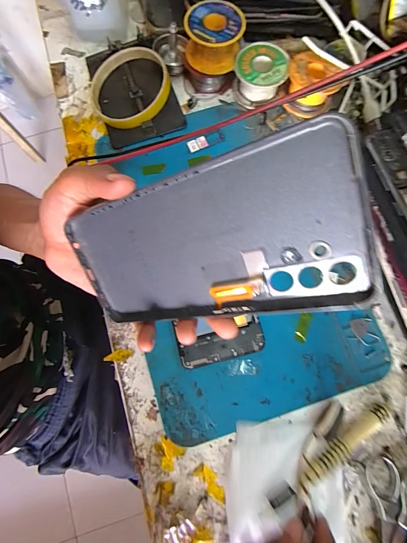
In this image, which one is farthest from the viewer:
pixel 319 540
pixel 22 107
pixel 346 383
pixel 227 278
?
pixel 22 107

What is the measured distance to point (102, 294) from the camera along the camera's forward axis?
193mm

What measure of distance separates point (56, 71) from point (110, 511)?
50.70 inches

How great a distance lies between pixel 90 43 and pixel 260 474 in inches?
17.79

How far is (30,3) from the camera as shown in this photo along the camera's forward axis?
1.077 m

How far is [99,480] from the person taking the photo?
1.126 m

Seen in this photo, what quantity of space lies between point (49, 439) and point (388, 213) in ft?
1.712

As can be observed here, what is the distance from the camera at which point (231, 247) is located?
135mm

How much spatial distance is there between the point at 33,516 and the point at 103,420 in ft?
3.292

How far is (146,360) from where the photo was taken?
237mm

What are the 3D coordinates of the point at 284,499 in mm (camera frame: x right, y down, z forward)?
(54, 153, 187)

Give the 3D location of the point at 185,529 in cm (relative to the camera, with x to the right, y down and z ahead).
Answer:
(-1.4, 19.3, 20.9)

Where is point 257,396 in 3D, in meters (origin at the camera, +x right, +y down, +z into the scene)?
(0.045, 0.103, 0.230)

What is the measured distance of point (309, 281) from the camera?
12.6 centimetres

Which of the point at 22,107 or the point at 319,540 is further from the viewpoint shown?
the point at 22,107

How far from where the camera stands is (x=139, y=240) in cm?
15.9

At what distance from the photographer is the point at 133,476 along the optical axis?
1.533 ft

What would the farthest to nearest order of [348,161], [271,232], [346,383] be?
[346,383], [271,232], [348,161]

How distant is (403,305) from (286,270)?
148 millimetres

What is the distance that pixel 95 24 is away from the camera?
0.295 meters

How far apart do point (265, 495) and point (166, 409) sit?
9.2 centimetres

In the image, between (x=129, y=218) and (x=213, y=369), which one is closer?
(x=129, y=218)
